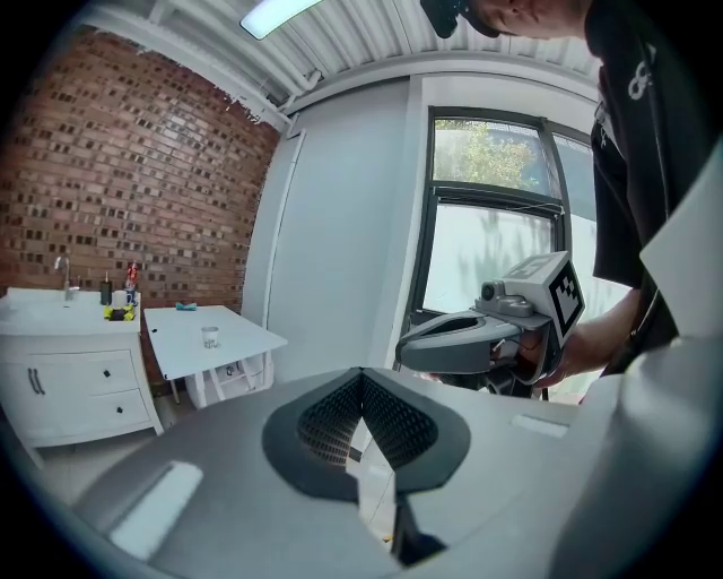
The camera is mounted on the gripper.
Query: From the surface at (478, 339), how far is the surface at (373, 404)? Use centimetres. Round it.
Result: 8 centimetres
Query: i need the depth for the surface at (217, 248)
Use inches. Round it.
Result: 44 inches
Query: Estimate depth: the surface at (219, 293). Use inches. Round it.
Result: 47 inches
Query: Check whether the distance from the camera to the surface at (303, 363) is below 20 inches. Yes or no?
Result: no
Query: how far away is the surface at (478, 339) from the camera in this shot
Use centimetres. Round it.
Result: 10 centimetres
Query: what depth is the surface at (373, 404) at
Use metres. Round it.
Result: 0.09 metres
